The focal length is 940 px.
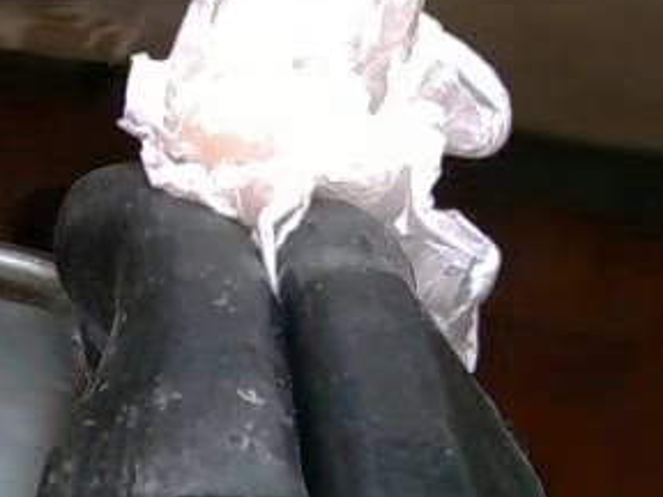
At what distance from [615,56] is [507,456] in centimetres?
22.5

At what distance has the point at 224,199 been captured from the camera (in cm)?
8.3

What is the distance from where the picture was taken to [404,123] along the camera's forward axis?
0.10 metres

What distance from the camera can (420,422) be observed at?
61 mm

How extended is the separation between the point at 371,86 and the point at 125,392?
0.175ft

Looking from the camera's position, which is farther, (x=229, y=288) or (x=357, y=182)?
(x=357, y=182)

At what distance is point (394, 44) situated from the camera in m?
0.11

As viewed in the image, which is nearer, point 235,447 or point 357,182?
point 235,447

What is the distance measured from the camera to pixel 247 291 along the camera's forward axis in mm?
69

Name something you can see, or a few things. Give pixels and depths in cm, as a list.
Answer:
- crumpled white wad (311,60): 9.5 cm

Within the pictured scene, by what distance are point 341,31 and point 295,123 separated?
0.049ft

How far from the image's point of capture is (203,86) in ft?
0.30

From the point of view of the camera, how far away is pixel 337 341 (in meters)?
0.07

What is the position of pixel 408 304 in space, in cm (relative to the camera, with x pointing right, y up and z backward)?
(0.6, -0.4, -7.1)

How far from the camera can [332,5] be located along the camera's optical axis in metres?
0.10

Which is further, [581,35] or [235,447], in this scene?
[581,35]

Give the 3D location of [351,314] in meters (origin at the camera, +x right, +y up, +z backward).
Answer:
(0.001, -0.005, -0.067)
